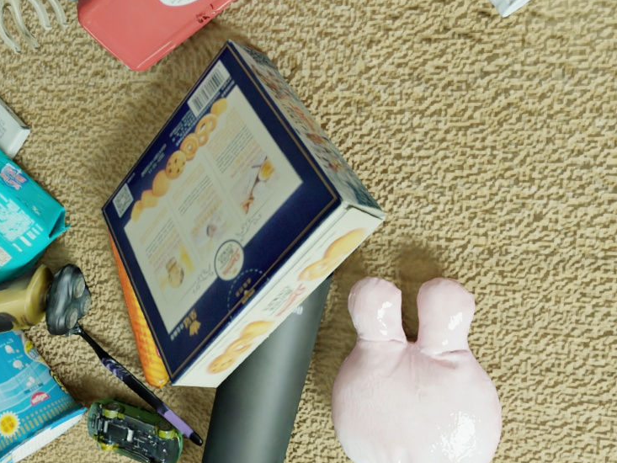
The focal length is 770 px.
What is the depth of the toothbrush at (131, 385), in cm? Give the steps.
Opposite edges: (76, 330), (200, 445)
True size across the view ≈ 14.6 cm
Apparent size = √((200 − 76)² + (445 − 330)²) = 169 px
Depth = focal length × true size ÷ apparent size = 770 × 14.6 ÷ 169 = 66.5 cm
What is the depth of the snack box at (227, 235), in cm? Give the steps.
Opposite edges: (341, 154), (139, 358)
True size across the view ≈ 20.5 cm
Apparent size = √((341 − 139)² + (358 − 154)²) = 287 px
Depth = focal length × true size ÷ apparent size = 770 × 20.5 ÷ 287 = 55.0 cm
